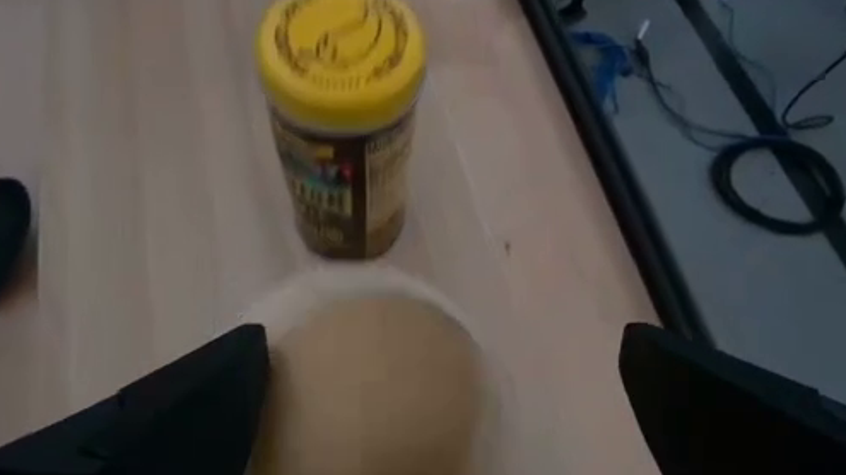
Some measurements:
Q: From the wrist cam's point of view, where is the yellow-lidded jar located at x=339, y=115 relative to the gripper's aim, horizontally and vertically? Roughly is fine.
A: 3 cm left / 4 cm up
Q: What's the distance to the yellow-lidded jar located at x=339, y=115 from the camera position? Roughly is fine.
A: 15 cm
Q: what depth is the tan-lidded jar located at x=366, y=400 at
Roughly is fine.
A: 11 cm
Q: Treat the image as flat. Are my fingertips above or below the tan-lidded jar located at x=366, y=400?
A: Above
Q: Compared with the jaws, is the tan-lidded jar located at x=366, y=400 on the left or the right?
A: Left
